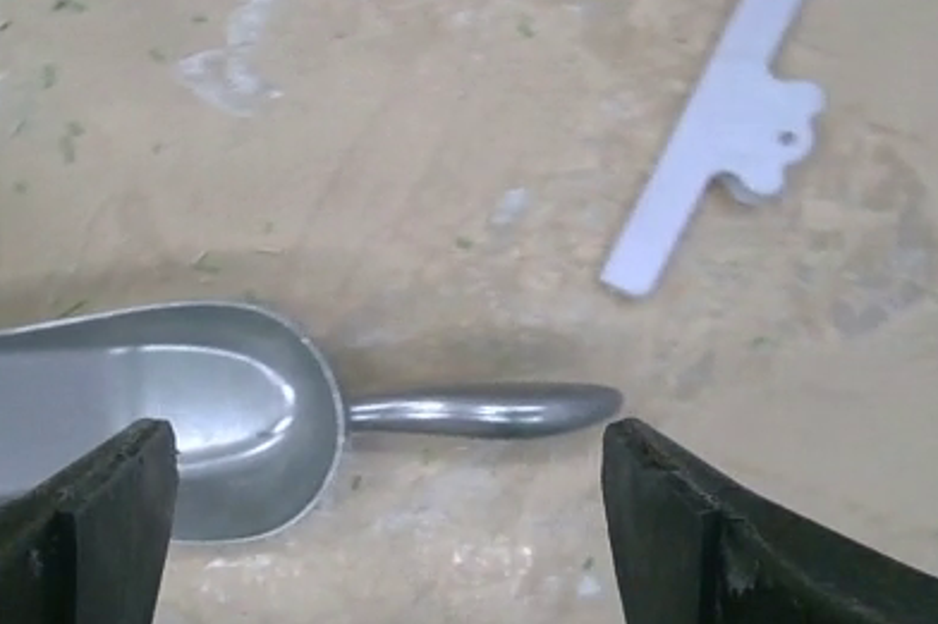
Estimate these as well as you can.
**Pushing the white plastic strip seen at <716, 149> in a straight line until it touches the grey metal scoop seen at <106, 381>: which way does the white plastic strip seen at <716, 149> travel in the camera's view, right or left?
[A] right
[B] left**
B

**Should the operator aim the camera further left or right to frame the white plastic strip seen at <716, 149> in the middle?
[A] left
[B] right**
B

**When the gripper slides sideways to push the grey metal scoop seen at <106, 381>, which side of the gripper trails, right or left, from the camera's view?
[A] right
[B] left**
A

